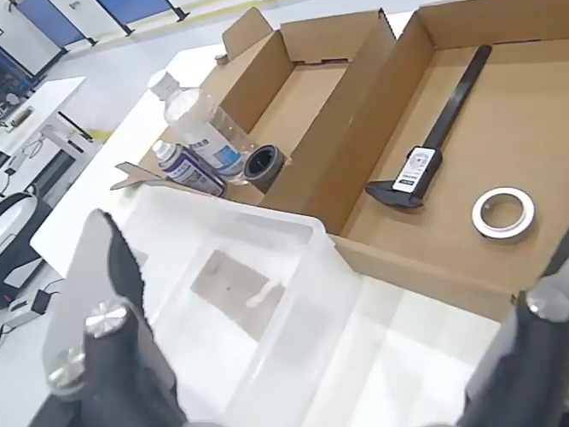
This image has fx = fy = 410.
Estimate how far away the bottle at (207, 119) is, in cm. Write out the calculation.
Actual size: about 6.3 cm
Endpoints: (184, 142), (220, 107)
Size in the image = sqrt((220 - 184)^2 + (142 - 107)^2) = 50 px
Distance from the camera = focal length * actual size / size in the image = 410 * 6.3 / 50 = 51.7 cm
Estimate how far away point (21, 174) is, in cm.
377.4
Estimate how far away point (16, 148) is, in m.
2.244
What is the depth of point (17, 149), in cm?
224.1
